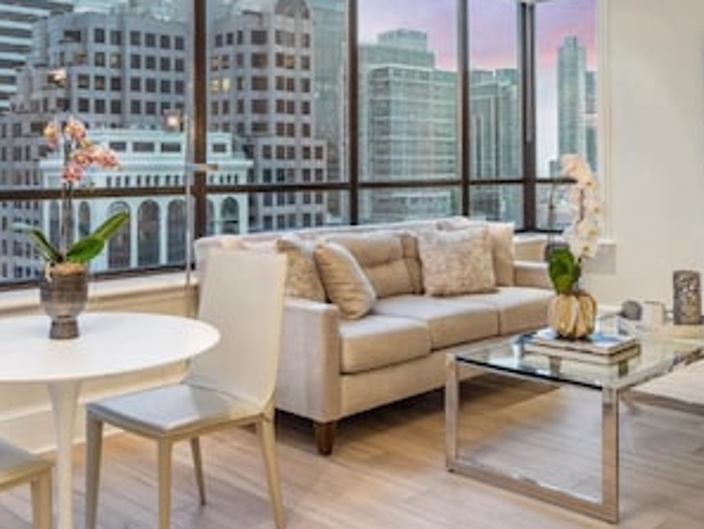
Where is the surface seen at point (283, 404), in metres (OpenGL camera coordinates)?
(-0.32, -0.62, -3.84)

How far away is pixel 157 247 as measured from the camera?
433 cm

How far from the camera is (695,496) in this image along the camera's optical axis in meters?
3.34

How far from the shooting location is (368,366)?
3.82 m

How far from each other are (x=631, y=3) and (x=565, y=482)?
12.6ft

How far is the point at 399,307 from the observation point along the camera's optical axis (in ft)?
14.6

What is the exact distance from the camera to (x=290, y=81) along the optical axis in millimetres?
4946

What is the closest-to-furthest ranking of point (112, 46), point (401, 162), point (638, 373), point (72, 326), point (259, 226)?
point (72, 326) < point (638, 373) < point (112, 46) < point (259, 226) < point (401, 162)

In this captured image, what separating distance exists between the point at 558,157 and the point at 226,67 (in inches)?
122

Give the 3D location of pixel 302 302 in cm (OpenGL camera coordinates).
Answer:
(-23, -16, -383)

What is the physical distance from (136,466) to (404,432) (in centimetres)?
124

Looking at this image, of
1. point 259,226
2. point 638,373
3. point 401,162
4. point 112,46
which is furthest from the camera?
point 401,162

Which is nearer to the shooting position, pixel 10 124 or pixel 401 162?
pixel 10 124

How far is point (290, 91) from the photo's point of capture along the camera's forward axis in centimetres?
495

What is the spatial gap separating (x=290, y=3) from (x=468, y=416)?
2.58 metres

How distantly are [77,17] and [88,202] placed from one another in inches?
35.2

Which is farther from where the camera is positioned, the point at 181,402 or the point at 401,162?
the point at 401,162

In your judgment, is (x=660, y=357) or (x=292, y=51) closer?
(x=660, y=357)

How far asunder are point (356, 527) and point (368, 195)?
2877mm

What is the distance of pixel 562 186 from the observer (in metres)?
6.45

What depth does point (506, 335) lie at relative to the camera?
15.4 ft

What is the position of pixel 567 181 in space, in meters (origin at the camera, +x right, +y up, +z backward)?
(1.64, 0.65, -6.52)

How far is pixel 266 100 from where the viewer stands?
4.82 meters
